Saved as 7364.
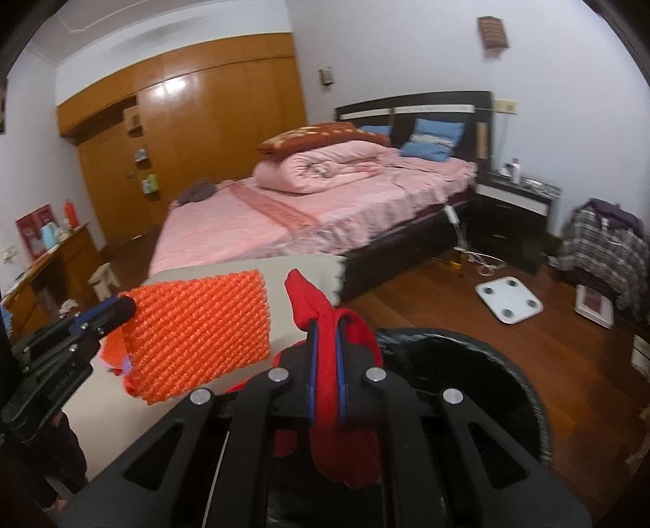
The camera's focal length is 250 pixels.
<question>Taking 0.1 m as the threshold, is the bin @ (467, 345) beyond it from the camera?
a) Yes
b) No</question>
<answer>a</answer>
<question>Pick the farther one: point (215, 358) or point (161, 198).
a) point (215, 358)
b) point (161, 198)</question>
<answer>b</answer>
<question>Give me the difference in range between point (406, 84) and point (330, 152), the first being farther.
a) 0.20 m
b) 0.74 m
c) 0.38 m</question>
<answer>c</answer>
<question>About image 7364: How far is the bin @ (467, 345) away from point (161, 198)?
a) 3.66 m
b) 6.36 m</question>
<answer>a</answer>
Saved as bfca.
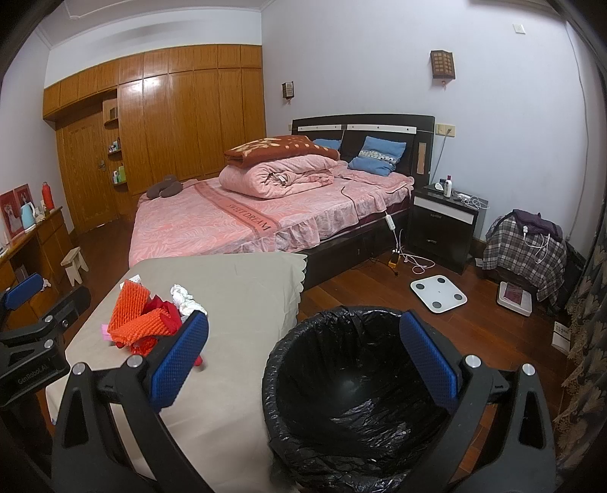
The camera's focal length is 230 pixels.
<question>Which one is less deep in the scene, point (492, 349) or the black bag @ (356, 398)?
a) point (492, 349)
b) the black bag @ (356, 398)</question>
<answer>b</answer>
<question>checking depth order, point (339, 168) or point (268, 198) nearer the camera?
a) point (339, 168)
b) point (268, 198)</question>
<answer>b</answer>
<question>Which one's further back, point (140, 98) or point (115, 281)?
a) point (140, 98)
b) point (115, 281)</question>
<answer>a</answer>
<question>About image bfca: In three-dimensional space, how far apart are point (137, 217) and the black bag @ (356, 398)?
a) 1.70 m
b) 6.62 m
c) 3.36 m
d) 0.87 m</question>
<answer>a</answer>
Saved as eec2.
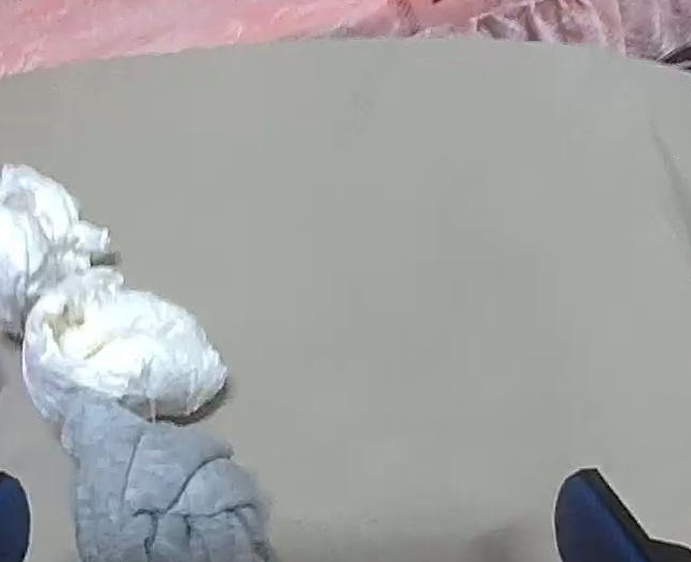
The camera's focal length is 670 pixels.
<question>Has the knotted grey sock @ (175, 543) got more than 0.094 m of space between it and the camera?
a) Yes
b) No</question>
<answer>a</answer>
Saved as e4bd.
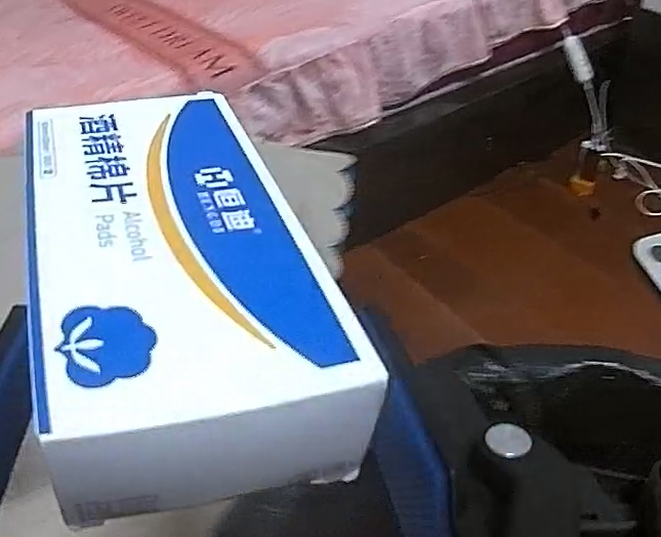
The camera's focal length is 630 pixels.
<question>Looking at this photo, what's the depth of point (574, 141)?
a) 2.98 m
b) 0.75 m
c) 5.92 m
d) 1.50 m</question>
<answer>d</answer>
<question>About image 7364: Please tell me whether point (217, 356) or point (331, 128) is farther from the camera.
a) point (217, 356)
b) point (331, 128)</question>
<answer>b</answer>
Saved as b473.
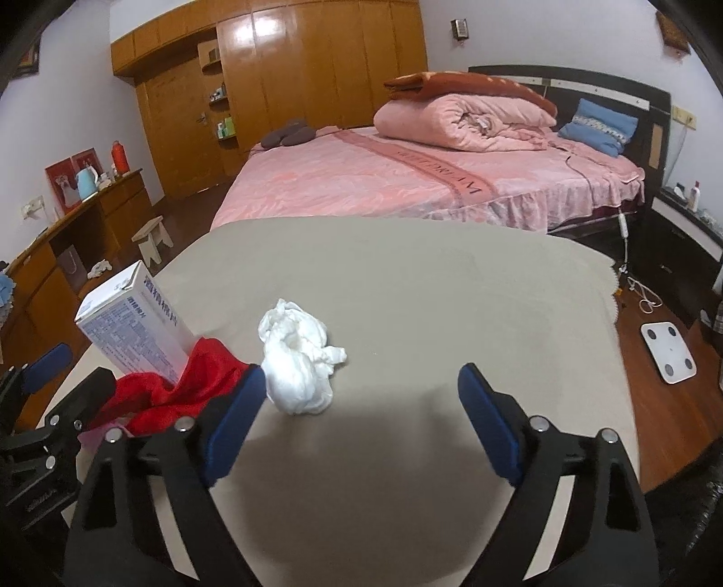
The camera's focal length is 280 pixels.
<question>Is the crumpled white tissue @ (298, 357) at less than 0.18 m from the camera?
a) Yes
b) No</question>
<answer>a</answer>
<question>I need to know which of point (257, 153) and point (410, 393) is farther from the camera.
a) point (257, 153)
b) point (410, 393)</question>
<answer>a</answer>
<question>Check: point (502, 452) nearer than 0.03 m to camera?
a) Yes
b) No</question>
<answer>b</answer>
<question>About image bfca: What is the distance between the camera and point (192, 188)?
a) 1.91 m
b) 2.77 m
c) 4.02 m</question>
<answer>a</answer>
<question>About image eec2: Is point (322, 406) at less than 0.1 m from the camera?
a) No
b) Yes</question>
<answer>a</answer>
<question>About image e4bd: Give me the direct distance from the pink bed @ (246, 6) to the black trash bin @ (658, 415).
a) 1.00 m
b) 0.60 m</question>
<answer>a</answer>
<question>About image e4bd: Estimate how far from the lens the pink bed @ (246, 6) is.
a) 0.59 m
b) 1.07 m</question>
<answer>b</answer>
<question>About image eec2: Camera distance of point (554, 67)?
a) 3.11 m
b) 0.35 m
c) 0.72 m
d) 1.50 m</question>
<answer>b</answer>
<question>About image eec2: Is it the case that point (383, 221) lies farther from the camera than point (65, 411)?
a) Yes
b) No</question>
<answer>a</answer>
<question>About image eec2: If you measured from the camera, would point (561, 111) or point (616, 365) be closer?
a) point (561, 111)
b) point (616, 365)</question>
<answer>b</answer>
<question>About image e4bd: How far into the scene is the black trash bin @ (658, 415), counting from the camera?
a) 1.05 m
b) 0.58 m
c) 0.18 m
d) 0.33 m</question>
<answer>d</answer>
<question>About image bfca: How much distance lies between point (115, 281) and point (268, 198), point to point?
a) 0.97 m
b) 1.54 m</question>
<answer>b</answer>
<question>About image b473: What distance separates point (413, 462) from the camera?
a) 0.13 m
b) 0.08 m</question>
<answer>a</answer>
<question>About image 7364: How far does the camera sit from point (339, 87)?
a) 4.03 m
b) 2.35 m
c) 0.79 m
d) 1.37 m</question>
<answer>b</answer>
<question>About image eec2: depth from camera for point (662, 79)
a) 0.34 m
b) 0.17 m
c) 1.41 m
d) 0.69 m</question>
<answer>a</answer>
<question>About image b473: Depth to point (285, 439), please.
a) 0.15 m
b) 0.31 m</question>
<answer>a</answer>
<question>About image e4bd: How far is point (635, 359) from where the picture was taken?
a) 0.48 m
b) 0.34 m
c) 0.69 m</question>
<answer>b</answer>
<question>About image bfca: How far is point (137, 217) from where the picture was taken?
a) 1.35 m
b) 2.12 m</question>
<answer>a</answer>
